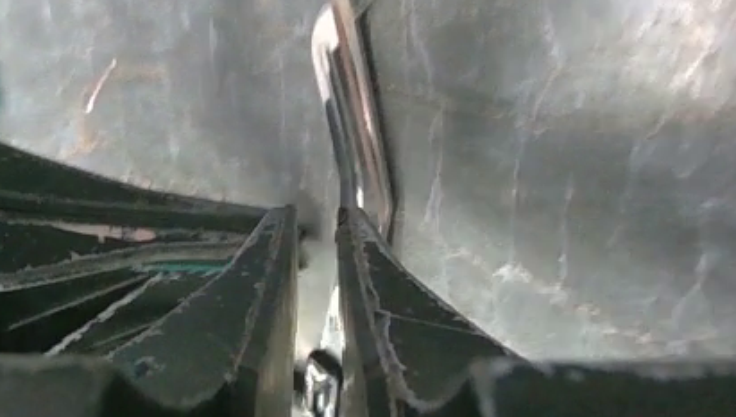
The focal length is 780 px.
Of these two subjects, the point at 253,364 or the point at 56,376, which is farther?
the point at 253,364

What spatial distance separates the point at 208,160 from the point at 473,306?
96 mm

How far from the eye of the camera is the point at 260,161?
0.206 m

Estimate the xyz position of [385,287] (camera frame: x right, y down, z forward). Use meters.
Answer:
(0.002, 0.010, 0.104)

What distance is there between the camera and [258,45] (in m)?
0.194

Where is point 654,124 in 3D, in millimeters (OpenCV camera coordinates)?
(46, -14, 127)

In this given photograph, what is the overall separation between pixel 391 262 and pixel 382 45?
0.065m

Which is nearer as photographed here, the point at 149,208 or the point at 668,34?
the point at 668,34

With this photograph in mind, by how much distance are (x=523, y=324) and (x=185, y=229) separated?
0.076m

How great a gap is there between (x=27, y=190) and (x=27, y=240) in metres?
0.012

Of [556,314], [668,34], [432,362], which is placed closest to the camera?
[432,362]

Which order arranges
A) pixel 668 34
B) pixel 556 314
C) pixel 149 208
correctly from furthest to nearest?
pixel 149 208
pixel 556 314
pixel 668 34

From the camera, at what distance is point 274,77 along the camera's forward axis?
193 mm

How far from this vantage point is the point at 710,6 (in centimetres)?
11.5

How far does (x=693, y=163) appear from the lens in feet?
0.408

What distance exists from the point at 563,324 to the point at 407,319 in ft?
0.220

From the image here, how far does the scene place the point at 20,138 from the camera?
329 mm

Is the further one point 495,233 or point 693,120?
point 495,233

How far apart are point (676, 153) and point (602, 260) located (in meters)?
0.025

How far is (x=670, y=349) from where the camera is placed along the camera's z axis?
136mm

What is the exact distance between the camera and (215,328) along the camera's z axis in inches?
3.50

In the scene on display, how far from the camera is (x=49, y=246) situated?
0.506 feet

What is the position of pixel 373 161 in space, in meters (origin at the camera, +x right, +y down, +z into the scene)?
(0.001, -0.011, 0.174)
